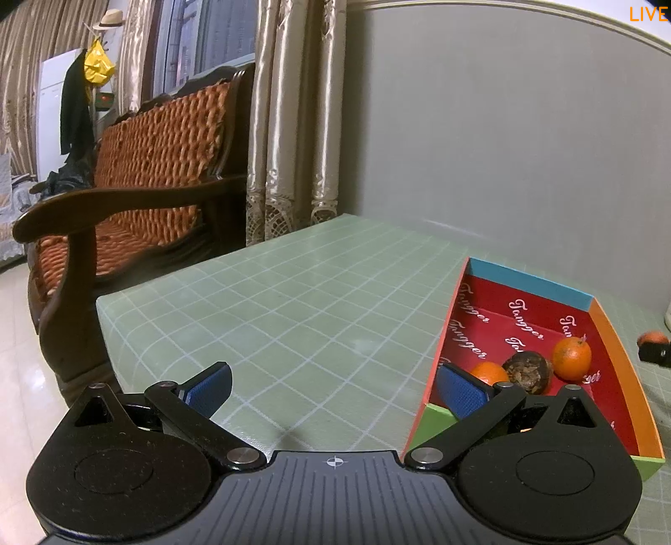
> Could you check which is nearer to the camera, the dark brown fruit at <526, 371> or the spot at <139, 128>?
the dark brown fruit at <526, 371>
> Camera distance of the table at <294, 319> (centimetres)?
around 29.7 cm
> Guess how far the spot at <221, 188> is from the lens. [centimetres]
around 69.1 cm
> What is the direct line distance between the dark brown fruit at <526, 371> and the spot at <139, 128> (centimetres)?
around 152.8 cm
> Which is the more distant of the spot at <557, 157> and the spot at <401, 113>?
the spot at <401, 113>
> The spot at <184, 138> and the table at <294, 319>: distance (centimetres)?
around 81.7 cm
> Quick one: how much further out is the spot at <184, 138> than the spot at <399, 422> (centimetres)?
around 60.3 cm
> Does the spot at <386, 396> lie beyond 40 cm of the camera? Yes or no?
no
